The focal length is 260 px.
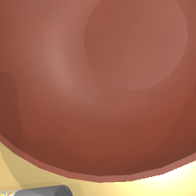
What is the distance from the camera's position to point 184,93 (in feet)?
0.49

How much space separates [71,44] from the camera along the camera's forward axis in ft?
0.62

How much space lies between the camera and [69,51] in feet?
0.62

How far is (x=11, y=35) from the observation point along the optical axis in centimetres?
18.4

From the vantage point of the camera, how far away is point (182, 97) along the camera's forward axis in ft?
0.49
